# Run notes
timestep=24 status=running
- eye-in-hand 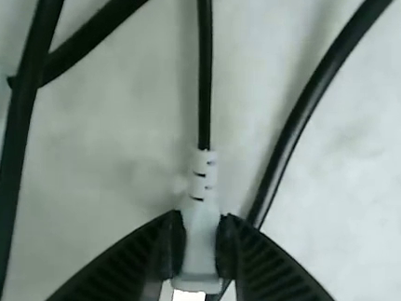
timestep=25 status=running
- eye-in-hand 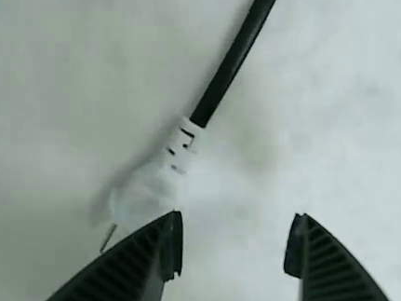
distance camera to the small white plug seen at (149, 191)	13.6 cm
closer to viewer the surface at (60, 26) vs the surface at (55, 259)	The surface at (60, 26)
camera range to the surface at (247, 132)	12.8 cm
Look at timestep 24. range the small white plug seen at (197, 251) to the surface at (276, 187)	3.0 cm
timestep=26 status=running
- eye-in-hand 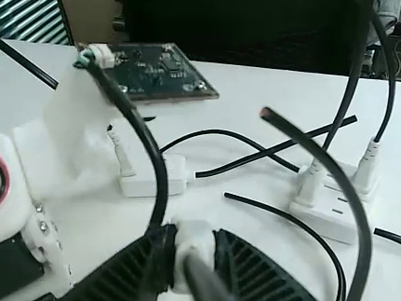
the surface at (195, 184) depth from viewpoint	32.8 cm
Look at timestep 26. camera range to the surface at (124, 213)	30.6 cm
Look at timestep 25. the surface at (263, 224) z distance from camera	14.1 cm
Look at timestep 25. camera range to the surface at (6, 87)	12.4 cm
